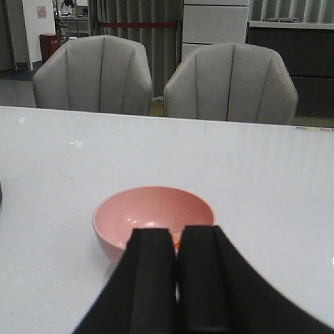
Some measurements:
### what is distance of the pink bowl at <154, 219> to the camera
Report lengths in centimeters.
44.4

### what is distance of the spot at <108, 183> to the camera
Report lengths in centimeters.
57.6

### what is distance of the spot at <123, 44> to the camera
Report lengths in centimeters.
138.4

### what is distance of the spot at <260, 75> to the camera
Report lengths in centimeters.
125.8

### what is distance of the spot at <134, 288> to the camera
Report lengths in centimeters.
8.1

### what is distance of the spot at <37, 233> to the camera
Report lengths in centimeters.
44.4

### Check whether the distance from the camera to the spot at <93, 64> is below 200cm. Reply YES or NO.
YES

